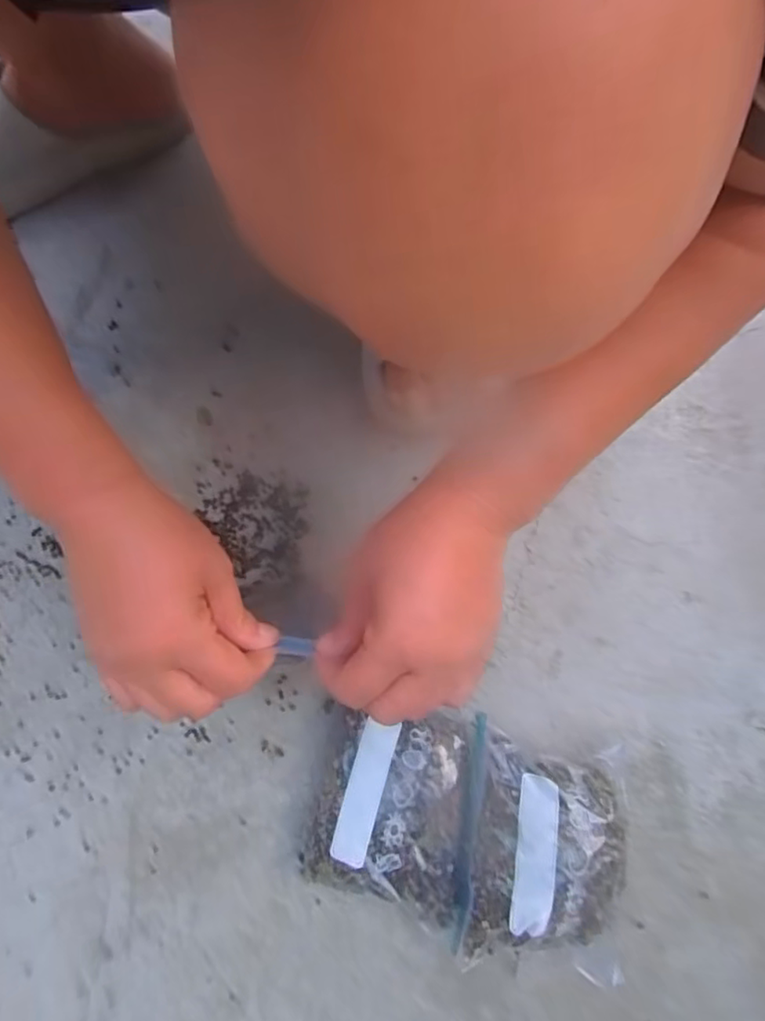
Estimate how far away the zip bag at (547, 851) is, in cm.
40.2
